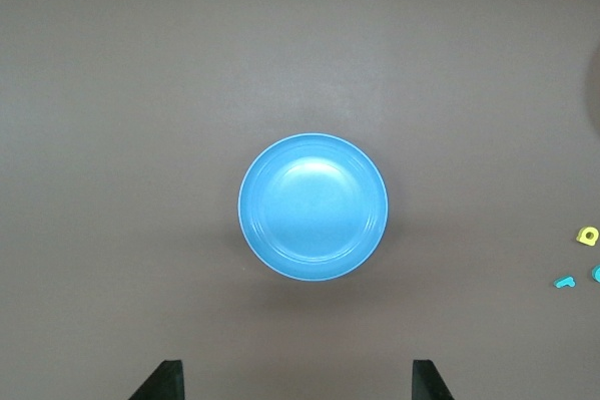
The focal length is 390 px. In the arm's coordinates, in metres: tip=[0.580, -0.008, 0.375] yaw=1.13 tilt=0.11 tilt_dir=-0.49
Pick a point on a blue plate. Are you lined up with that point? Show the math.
Blue plate: at (313, 200)
Spot straight below the gripper: (317, 213)
Gap right in the picture ≈ -0.005 m
Gap up in the picture ≈ 0.018 m
Picture right, in the arm's axes = (cos(yaw), sin(yaw)) = (cos(1.13), sin(1.13)) = (0.427, 0.904)
Picture up, in the arm's axes = (-sin(yaw), cos(yaw)) = (-0.904, 0.427)
Move = gap right × picture right + gap up × picture up = -0.005 × (0.427, 0.904) + 0.018 × (-0.904, 0.427) = (-0.018, 0.003) m
New position = tip + move = (0.580, -0.008) + (-0.018, 0.003) = (0.562, -0.005) m
Distance to move = √((-0.018)² + 0.003²) = 0.018 m
Lined up (within 0.02 m)? 0.018 < 0.02, so yes
